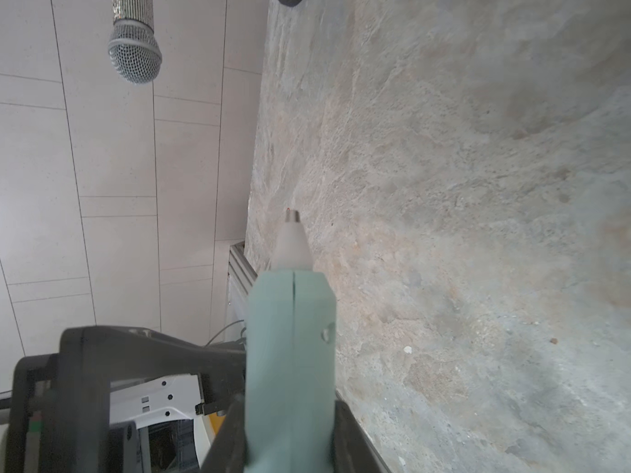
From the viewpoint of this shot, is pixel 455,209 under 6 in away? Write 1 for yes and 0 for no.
0
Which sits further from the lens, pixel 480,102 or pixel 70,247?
pixel 70,247
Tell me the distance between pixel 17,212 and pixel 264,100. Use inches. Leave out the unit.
18.4
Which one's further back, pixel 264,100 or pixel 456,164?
pixel 264,100
